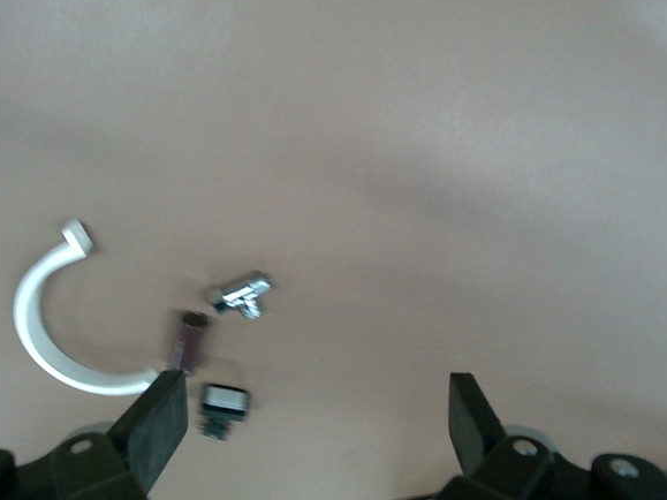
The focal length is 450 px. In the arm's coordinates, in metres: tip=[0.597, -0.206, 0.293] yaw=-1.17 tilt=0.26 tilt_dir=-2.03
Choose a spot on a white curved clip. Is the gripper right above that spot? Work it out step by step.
White curved clip: pixel (38, 345)
Spot straight below the gripper: (284, 210)
Offset right in the picture ≈ -0.246 m
Offset up in the picture ≈ -0.116 m
Picture right, in the arm's axes = (cos(yaw), sin(yaw)) = (cos(-1.17), sin(-1.17)) = (0.390, -0.921)
Picture up, in the arm's axes = (-sin(yaw), cos(yaw)) = (0.921, 0.390)
Move = offset right × picture right + offset up × picture up = -0.246 × (0.390, -0.921) + (-0.116) × (0.921, 0.390) = (-0.203, 0.181) m
New position = tip + move = (0.597, -0.206) + (-0.203, 0.181) = (0.394, -0.025) m
Distance to move = √((-0.203)² + 0.181²) = 0.272 m
Lined up (within 0.02 m)? 0.272 ≥ 0.02, so no
